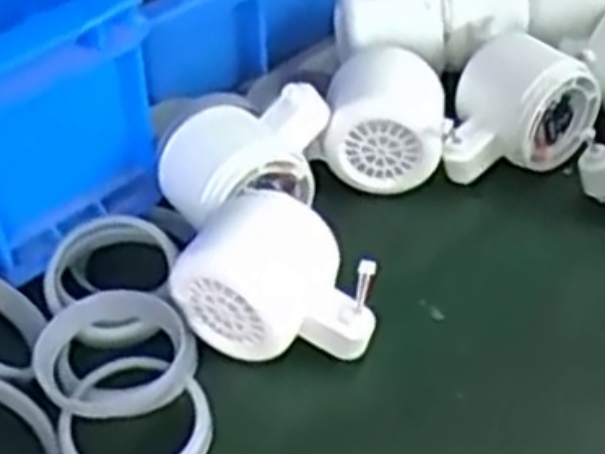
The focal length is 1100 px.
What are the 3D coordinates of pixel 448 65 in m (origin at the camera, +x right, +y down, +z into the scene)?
(0.082, -0.090, 0.613)

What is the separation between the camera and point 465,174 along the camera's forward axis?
0.55m

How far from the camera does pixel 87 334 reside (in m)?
0.48

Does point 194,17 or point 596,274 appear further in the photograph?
point 194,17

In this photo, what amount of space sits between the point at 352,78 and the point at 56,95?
144 millimetres

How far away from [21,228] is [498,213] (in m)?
0.23

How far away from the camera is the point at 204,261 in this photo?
0.45m

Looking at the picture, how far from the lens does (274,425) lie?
1.477 ft

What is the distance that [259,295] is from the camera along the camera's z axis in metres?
0.45

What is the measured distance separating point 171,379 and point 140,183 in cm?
12.5

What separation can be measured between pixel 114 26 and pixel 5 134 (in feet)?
0.21

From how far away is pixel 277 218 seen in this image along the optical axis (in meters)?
0.47

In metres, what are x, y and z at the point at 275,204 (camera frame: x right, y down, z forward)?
(-0.011, -0.010, 0.469)

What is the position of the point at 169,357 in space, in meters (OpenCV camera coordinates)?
(-0.055, 0.055, 0.464)

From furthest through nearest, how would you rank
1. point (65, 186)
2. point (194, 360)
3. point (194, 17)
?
point (194, 17) → point (65, 186) → point (194, 360)

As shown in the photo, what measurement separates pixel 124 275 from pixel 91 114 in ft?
0.26

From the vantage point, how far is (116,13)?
19.01 inches

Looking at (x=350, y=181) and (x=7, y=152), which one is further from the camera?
(x=350, y=181)

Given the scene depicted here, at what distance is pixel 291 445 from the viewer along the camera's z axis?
0.44m

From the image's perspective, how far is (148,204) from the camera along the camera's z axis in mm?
545

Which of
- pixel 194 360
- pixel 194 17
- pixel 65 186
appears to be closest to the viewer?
pixel 194 360

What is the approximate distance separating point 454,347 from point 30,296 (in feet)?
0.63

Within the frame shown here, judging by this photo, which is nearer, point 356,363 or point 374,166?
point 356,363
